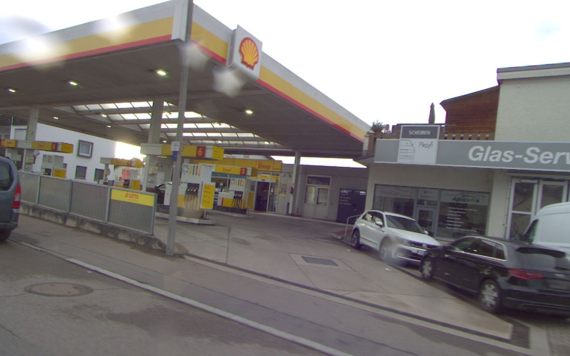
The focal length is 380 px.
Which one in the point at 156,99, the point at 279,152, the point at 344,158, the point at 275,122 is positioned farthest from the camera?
the point at 279,152

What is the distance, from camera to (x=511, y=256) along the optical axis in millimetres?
6924

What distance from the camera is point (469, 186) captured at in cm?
1518

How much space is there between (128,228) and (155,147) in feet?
22.5

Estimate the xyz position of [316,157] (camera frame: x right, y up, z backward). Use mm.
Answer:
(2373, 1440, -28040)

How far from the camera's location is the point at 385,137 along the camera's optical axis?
16704 millimetres

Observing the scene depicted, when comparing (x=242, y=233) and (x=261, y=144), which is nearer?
(x=242, y=233)

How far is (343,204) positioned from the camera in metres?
24.0

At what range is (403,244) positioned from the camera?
11.7 metres

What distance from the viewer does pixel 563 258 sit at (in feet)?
23.2

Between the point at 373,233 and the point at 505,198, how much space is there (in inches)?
203

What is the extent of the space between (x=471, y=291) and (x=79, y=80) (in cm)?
1594

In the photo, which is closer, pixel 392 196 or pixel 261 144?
pixel 392 196

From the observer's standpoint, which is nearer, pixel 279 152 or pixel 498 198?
pixel 498 198

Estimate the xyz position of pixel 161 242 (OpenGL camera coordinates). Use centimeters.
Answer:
(-294, -149, -917)

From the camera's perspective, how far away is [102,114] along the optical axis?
76.3 feet

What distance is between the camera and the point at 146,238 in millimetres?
9507

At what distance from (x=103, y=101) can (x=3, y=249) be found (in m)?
12.7

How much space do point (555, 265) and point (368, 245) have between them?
7211 millimetres

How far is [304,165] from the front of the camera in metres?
26.9

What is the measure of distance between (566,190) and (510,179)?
1.76 m

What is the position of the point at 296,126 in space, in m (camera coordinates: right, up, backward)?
(0.60, 2.44, -19.29)

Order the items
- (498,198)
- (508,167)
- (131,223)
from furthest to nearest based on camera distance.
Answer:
(498,198)
(508,167)
(131,223)
